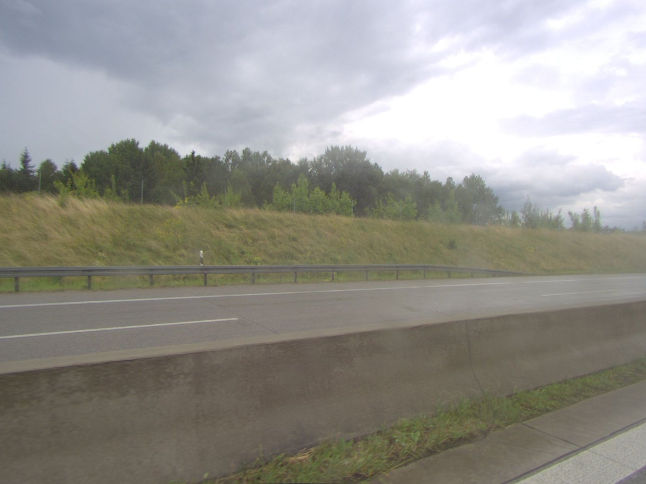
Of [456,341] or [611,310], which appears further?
[611,310]

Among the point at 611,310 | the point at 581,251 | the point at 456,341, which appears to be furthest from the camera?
the point at 581,251

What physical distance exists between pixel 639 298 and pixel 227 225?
19483 millimetres

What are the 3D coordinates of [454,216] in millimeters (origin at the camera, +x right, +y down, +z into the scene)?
(12922, -2422, 39914)

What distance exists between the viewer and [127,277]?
14892mm

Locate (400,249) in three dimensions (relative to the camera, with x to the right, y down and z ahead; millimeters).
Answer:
(5301, 512, 27640)

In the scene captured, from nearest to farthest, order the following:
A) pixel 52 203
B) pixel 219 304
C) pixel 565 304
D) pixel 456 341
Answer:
1. pixel 456 341
2. pixel 565 304
3. pixel 219 304
4. pixel 52 203

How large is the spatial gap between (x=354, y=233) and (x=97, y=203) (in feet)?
51.3

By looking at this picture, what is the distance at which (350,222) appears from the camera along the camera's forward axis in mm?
28504

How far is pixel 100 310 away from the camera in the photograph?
8726mm

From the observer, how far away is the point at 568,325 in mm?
5086

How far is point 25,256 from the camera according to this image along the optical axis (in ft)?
50.7

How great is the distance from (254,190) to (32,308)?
6388 centimetres

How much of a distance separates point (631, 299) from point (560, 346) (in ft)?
7.72

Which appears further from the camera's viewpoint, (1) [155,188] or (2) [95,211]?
(1) [155,188]

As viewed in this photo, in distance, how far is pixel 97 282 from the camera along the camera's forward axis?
14.1 m

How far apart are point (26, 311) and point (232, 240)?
1329cm

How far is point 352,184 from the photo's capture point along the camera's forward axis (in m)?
70.8

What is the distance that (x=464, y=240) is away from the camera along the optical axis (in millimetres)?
33236

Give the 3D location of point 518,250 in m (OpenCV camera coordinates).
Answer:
(16.63, 0.71, 34.95)

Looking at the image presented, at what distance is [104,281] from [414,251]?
1971 centimetres

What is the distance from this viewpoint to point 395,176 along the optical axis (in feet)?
252

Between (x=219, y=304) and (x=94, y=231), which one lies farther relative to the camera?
(x=94, y=231)
